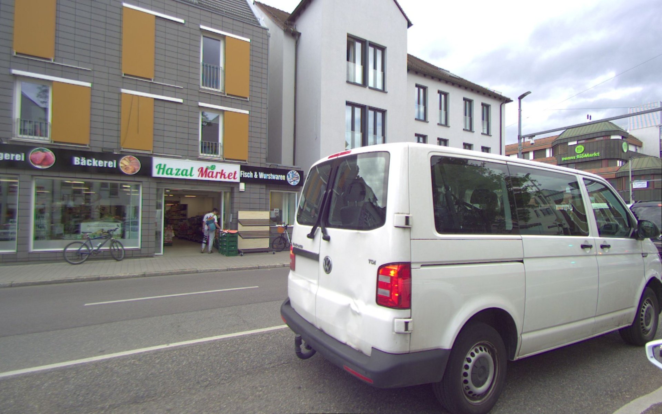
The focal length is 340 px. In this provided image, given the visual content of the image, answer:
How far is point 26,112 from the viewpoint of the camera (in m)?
12.4

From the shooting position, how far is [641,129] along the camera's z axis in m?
59.2

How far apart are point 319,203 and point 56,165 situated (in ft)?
37.6

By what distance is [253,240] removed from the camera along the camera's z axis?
531 inches

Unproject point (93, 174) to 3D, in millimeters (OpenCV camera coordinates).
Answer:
(-7723, -1096, 10927)

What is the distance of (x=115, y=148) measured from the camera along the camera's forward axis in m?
11.3

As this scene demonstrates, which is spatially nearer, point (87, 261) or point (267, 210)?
point (87, 261)

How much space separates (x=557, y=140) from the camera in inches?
2282

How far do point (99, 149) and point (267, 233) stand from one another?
6117 mm

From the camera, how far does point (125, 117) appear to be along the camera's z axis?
448 inches

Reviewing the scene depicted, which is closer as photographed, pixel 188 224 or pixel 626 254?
pixel 626 254

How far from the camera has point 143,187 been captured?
38.3ft

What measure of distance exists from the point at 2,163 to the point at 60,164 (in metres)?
1.33

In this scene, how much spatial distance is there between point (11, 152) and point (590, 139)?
6686cm

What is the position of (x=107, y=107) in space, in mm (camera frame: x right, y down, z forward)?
(-7433, -3203, 11152)

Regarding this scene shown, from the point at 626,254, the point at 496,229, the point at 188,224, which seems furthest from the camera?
the point at 188,224

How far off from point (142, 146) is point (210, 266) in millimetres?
5255

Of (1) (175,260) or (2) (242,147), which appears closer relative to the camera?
(1) (175,260)

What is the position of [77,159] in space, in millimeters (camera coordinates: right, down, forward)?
(-8062, -1522, 10675)

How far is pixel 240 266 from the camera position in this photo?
32.6 feet

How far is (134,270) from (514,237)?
8.95 metres

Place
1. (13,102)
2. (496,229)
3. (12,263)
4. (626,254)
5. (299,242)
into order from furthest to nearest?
(13,102) > (12,263) > (626,254) > (299,242) > (496,229)

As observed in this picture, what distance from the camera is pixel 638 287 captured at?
400cm
